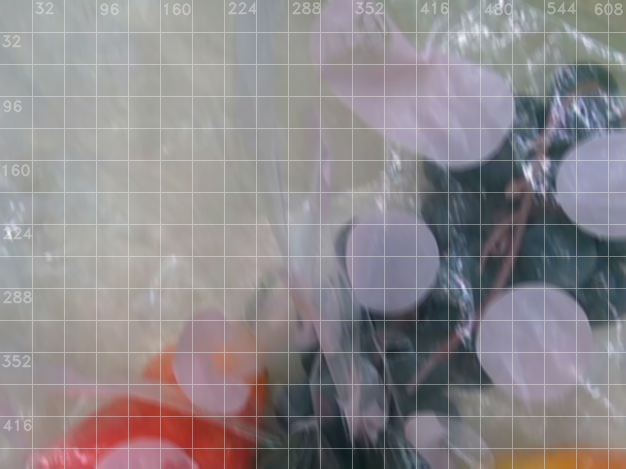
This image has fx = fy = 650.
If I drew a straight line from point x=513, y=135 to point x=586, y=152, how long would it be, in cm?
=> 1.8
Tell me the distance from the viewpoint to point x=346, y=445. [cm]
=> 14.1
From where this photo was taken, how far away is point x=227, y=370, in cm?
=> 16.3
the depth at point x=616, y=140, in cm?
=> 14.1
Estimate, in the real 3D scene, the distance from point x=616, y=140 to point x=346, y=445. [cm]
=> 9.1
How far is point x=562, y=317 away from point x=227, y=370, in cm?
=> 8.1
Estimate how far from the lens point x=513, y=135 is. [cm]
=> 15.4
